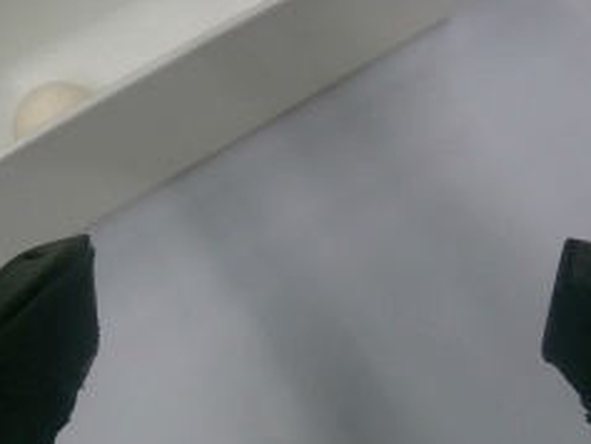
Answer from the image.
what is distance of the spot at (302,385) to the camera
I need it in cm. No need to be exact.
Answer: 23 cm from the camera.
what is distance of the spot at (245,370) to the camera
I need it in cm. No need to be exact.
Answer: 23 cm from the camera.
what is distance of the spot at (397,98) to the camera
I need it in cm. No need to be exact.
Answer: 27 cm from the camera.
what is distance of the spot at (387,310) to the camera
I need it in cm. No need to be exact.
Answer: 24 cm from the camera.
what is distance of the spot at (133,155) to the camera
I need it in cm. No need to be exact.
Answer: 19 cm from the camera.
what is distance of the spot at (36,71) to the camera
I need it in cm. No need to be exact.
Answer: 25 cm from the camera.
